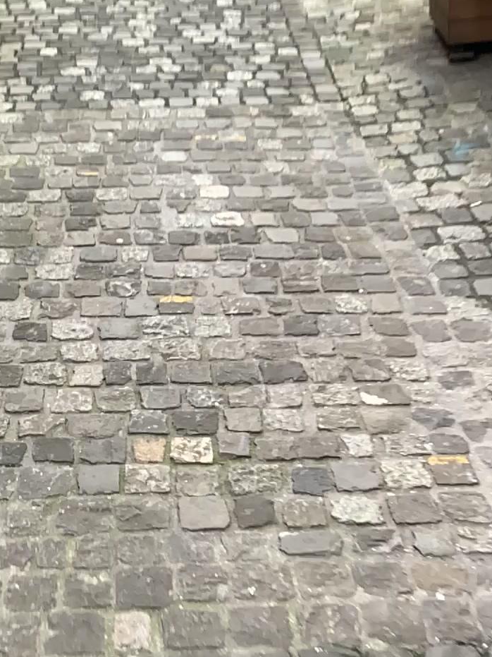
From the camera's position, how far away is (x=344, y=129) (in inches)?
154

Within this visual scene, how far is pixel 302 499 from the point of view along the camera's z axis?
2.23m

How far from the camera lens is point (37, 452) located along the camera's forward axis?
7.67 feet

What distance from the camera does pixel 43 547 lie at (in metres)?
2.10

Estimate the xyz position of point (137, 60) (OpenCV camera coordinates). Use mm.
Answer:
(-440, -1096, 4557)

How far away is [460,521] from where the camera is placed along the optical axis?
7.21 ft

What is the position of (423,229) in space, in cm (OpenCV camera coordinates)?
(50, -28, 326)

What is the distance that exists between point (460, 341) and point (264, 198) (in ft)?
3.04

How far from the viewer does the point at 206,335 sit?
8.99 ft

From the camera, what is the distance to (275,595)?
6.61 ft

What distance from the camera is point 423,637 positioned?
1.95 meters

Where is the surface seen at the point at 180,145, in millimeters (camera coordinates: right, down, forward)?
(-221, -619, 3794)

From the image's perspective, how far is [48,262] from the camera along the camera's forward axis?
304cm
